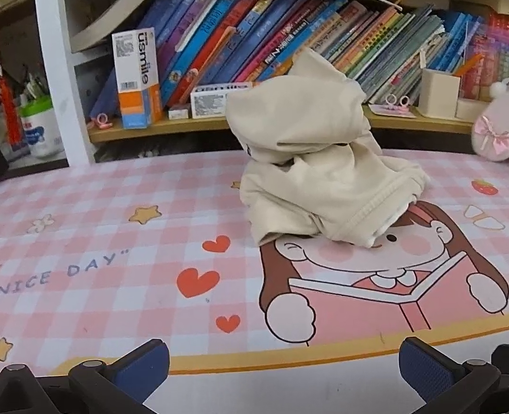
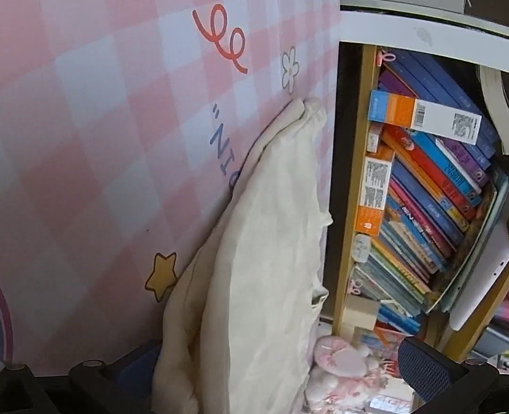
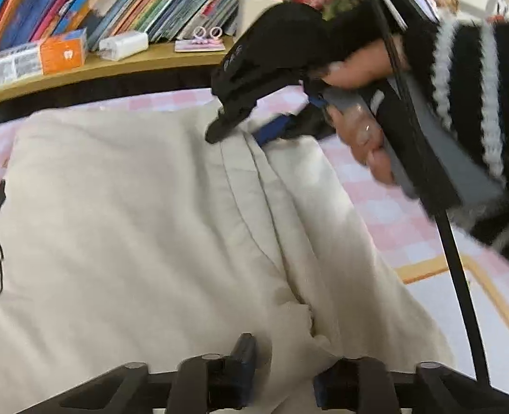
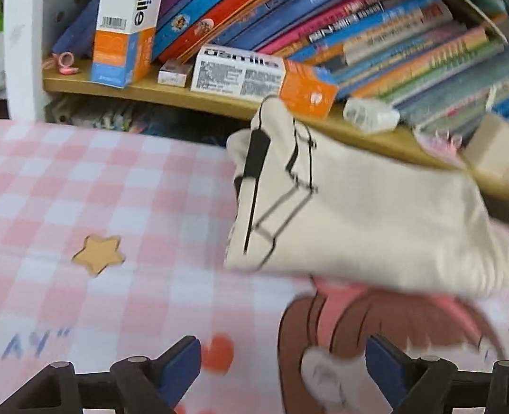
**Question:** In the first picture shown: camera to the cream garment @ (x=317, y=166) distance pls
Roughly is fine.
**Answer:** 30 cm

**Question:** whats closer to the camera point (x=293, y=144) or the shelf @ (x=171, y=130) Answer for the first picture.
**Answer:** point (x=293, y=144)

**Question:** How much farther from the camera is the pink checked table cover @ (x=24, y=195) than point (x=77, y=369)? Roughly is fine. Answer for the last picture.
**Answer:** 9 cm

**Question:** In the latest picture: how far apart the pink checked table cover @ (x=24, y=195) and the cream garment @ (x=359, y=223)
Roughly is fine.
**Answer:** 26 cm

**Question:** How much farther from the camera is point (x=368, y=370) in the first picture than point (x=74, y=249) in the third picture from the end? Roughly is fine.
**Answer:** 8 cm

